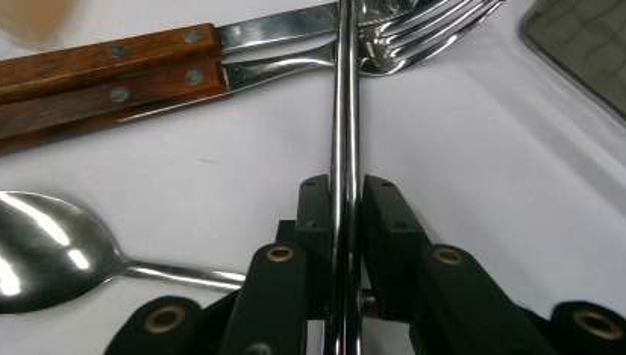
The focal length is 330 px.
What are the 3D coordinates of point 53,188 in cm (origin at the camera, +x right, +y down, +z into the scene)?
(-9.1, 0.4, 11.4)

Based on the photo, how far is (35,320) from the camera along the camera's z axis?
0.329 feet

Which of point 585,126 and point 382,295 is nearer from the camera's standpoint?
point 382,295

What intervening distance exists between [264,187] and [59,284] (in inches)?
2.67

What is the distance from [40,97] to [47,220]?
0.148 feet

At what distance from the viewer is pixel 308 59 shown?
12.5 centimetres

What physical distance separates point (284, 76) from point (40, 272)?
0.102m

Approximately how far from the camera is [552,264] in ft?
0.349

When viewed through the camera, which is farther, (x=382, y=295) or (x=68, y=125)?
(x=68, y=125)

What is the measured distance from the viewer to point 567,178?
116 mm

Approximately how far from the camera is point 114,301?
0.335 feet

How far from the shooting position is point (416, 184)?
4.52 inches

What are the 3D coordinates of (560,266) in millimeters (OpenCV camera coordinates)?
(80, 29, 106)

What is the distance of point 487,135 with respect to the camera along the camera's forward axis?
0.121m

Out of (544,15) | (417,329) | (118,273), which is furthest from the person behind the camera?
(544,15)

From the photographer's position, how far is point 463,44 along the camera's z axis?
13.4 centimetres

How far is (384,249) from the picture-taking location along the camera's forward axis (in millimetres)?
73

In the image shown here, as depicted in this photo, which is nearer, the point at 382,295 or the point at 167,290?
the point at 382,295

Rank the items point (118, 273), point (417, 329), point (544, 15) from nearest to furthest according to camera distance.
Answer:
point (417, 329) < point (118, 273) < point (544, 15)

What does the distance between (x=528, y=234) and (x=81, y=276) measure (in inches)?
5.66

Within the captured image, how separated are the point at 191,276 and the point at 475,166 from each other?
0.339 ft

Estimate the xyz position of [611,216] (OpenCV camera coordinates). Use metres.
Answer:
(0.102, 0.013, 0.112)

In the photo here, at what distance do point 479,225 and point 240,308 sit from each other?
88mm
